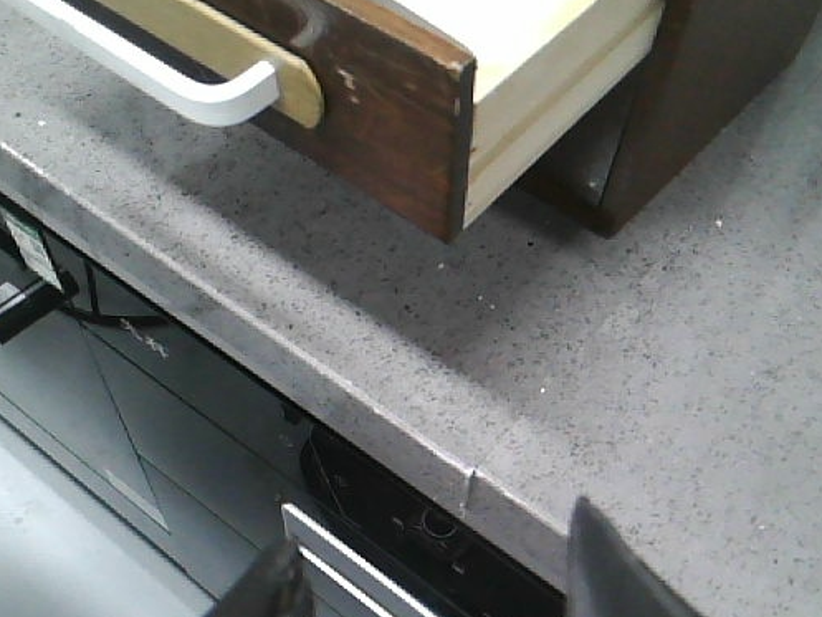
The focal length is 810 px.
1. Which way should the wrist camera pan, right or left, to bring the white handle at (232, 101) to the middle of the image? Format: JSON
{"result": "left"}
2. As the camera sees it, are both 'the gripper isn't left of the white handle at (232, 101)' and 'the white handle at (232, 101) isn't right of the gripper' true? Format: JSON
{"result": "yes"}
